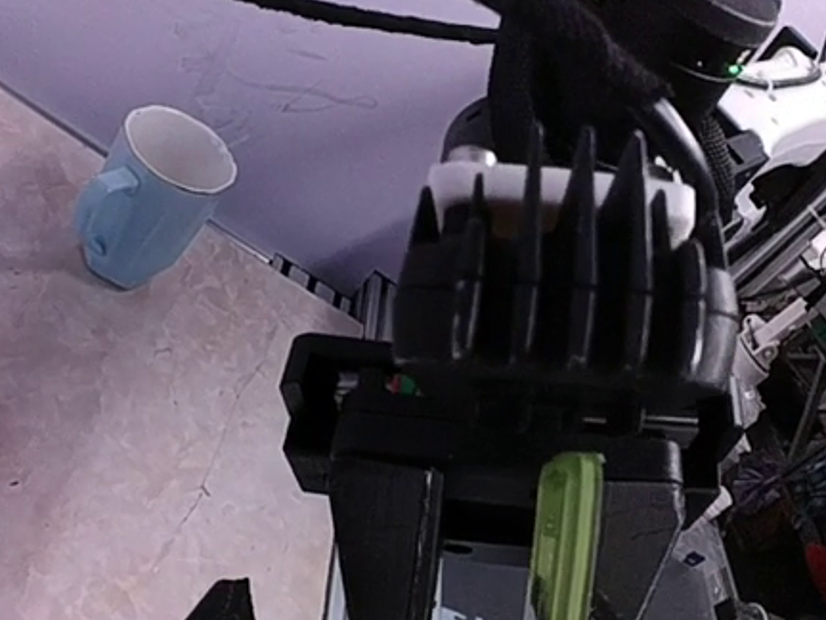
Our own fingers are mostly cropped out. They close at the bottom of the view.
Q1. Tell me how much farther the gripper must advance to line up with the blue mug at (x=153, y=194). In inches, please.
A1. 12.3 in

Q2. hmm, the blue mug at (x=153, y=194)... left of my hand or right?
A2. left

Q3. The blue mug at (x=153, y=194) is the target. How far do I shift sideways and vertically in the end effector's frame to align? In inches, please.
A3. left: 5.7 in, then down: 1.7 in

